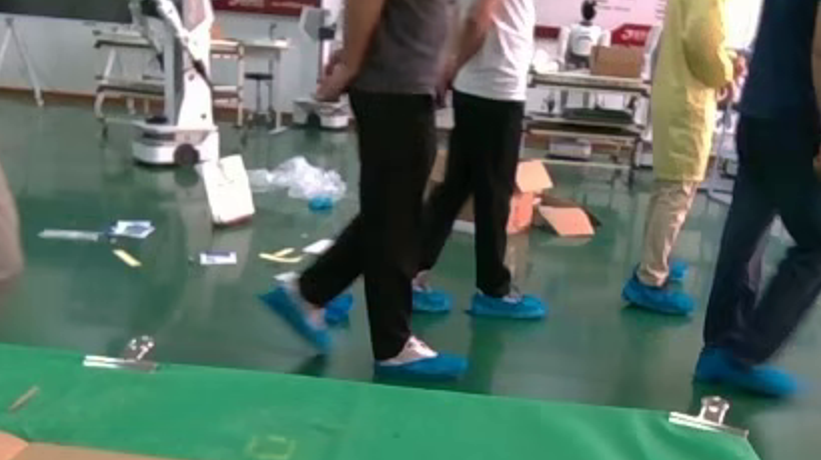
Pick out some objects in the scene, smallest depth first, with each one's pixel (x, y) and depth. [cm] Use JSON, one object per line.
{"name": "silver metal binder clip", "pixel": [135, 355], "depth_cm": 82.4}
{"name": "open brown cardboard box", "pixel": [533, 179], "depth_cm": 452.2}
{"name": "clear plastic bag", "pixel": [301, 179], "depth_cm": 496.6}
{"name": "open brown cardboard box", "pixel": [605, 61], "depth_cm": 619.3}
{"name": "white humanoid robot", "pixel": [577, 43], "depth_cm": 623.0}

